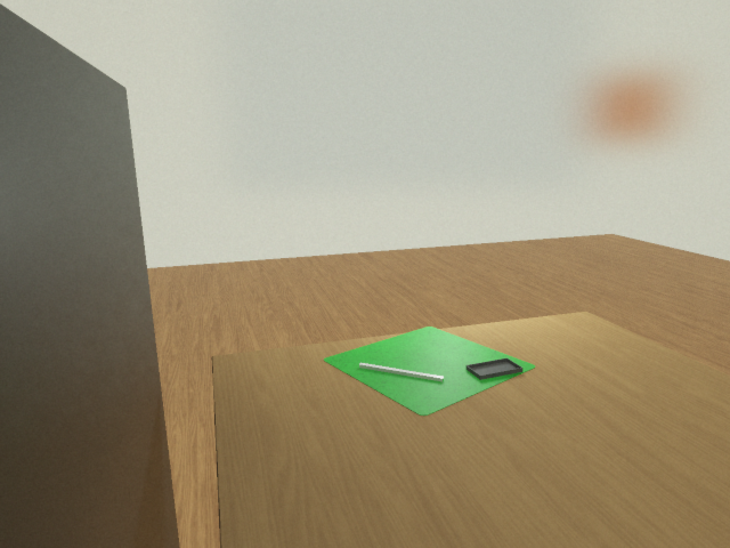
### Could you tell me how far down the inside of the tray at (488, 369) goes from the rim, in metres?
0.008

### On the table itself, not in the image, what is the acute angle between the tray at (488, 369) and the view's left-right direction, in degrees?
21

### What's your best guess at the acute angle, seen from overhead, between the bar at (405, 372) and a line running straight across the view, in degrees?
24

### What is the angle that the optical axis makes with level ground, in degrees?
14

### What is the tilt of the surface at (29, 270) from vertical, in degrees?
0

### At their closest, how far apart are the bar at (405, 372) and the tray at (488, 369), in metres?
0.070

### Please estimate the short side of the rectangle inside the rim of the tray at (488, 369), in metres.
0.054

